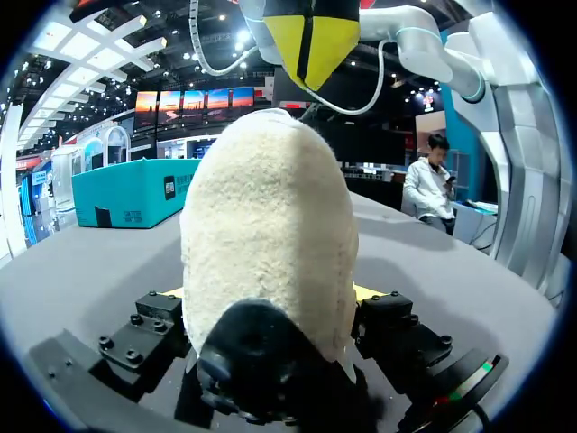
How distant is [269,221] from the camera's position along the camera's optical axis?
58 millimetres

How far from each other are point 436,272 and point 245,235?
24.0cm

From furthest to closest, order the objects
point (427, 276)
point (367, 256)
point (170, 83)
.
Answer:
point (170, 83) → point (367, 256) → point (427, 276)

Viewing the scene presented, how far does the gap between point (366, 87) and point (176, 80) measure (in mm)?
5554

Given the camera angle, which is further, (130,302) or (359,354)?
(130,302)

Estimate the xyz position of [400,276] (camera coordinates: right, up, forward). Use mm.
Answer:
(133, -68, 177)

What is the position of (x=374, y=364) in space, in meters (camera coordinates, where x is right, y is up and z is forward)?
(0.058, -0.094, 0.082)

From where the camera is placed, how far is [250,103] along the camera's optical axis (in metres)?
5.052

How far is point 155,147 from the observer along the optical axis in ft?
15.305

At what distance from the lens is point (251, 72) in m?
4.654

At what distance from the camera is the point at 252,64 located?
165.74 inches

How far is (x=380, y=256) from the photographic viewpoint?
227 mm

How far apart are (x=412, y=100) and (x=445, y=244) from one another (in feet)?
17.358

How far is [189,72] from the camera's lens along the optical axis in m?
4.266

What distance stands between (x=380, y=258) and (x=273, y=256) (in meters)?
0.219

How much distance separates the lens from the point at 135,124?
4211mm

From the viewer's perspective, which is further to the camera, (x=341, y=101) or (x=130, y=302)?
(x=341, y=101)

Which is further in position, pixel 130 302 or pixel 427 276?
pixel 427 276

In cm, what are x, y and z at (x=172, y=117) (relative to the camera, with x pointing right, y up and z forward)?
(-339.0, 303.5, 461.3)

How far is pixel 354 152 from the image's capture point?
8.230 feet

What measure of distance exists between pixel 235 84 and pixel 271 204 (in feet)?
20.986

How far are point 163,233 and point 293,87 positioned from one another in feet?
7.831

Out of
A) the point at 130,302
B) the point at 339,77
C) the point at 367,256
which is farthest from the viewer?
the point at 339,77
